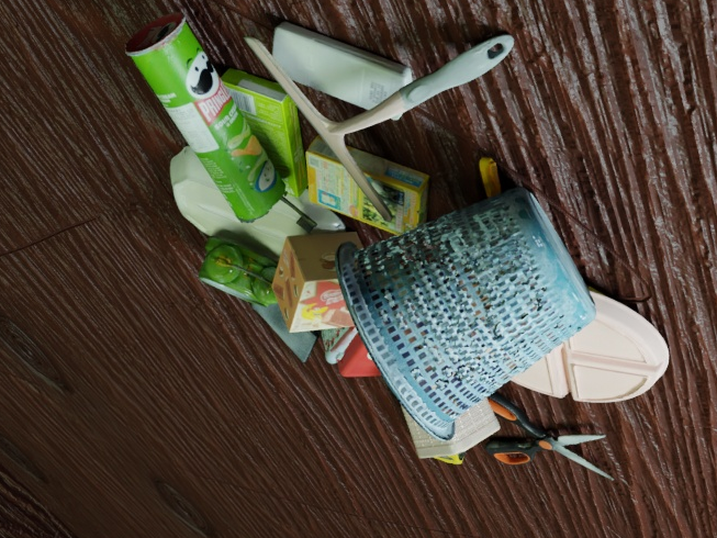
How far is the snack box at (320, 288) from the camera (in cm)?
121.9
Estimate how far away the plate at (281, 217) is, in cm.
128.7
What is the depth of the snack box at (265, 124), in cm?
114.8
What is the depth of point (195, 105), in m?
1.06
